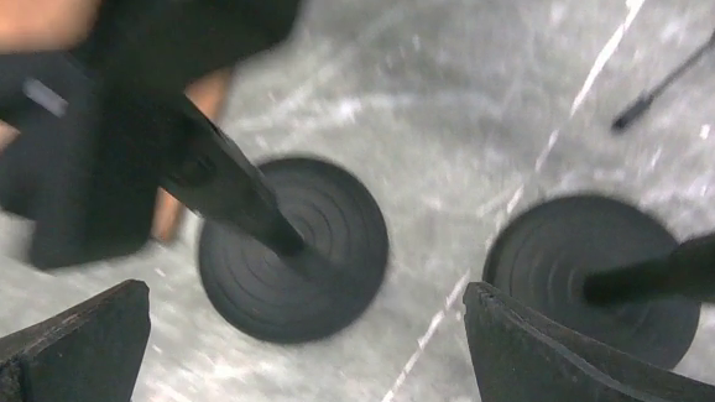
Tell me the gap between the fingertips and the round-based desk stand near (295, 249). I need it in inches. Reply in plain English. The separation between the fingertips and the round-based desk stand near (295, 249) measures 5.5 in.
